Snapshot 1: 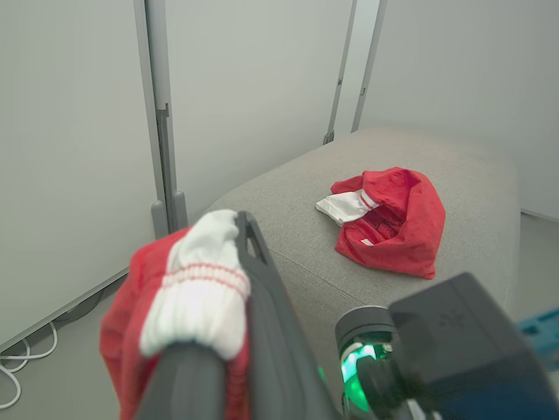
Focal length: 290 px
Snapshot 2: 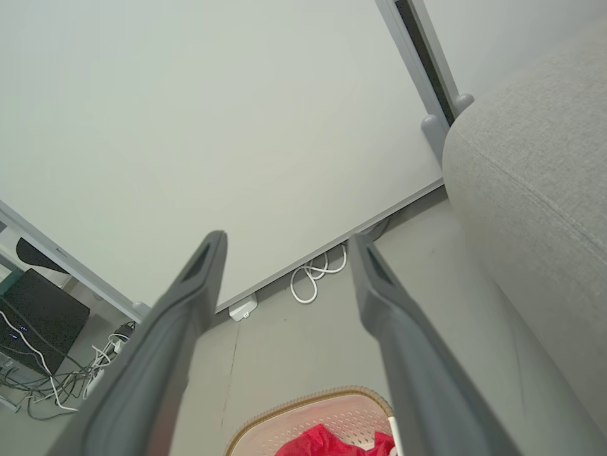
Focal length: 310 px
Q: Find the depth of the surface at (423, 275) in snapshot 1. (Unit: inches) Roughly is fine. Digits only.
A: 17
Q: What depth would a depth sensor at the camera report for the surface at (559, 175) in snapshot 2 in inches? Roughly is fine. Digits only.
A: 10
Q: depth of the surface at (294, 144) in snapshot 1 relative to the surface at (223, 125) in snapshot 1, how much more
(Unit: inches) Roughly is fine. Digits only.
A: 19
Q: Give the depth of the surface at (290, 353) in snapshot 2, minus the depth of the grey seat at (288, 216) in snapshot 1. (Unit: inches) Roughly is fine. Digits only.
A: 8
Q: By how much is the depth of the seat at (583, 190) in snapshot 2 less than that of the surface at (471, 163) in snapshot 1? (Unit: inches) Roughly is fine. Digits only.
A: 26
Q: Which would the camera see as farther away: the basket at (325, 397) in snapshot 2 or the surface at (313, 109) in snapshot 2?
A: surface at (313, 109) in snapshot 2
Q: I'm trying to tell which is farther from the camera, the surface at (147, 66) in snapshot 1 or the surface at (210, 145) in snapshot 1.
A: surface at (210, 145) in snapshot 1
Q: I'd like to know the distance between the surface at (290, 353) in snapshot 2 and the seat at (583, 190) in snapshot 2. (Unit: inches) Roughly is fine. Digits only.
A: 27
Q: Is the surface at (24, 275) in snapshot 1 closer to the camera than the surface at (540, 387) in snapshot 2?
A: No.
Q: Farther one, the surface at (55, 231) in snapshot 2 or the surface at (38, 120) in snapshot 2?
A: surface at (55, 231) in snapshot 2
